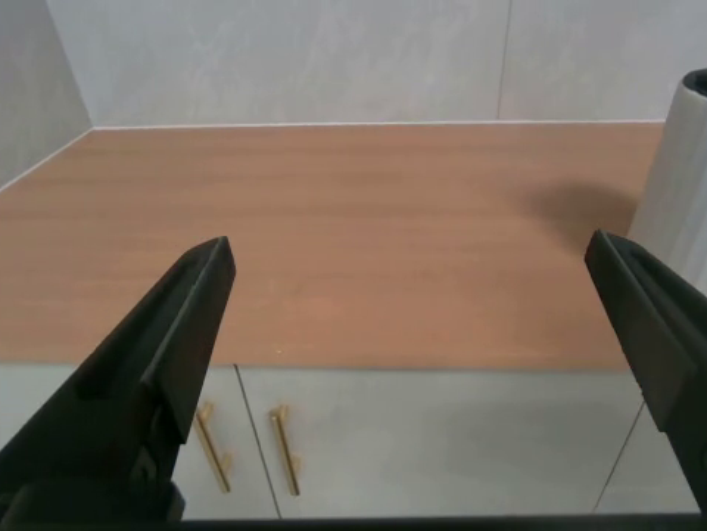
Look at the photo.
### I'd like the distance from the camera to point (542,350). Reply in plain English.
Looks like 40.2 centimeters.

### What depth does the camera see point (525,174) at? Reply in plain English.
Depth: 69.5 centimeters.

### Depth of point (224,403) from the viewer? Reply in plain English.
That's 45.7 centimeters.

